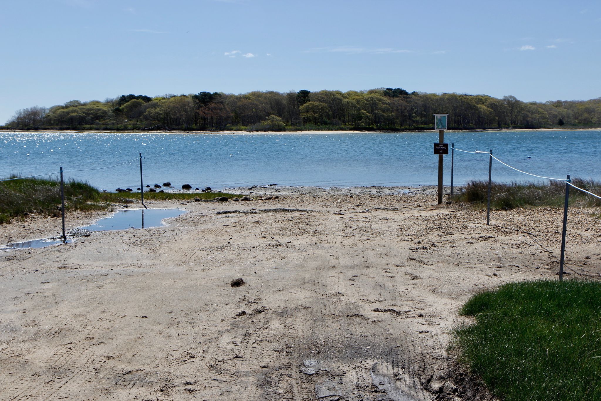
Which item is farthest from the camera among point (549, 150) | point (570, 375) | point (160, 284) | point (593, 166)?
point (549, 150)

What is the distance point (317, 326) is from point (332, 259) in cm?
308

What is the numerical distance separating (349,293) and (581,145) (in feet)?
239

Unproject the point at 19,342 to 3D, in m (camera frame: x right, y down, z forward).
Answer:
(-2.95, 1.49, 5.20)

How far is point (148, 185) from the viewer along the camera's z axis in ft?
88.2

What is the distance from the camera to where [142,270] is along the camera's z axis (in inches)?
321

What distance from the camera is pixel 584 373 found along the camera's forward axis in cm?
395

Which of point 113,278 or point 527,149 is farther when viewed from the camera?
point 527,149

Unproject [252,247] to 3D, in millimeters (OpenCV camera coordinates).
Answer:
(-943, 911, 9664)

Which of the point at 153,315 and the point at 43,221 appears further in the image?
the point at 43,221

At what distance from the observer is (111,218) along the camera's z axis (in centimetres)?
1397

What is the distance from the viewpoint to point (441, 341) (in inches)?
196

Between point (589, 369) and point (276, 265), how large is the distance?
510 cm

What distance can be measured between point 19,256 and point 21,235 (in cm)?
242

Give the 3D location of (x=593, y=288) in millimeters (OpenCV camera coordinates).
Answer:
(3327, 1001, 5625)

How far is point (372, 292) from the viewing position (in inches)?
264

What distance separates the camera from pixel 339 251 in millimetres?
9164

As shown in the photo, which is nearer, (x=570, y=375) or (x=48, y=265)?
(x=570, y=375)

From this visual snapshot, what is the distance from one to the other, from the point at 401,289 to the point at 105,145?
79.3m

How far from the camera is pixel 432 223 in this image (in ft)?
38.0

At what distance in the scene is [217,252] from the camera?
936 cm

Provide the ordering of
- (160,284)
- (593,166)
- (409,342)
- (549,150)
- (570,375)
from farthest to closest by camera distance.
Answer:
(549,150)
(593,166)
(160,284)
(409,342)
(570,375)

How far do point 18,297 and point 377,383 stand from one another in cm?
504
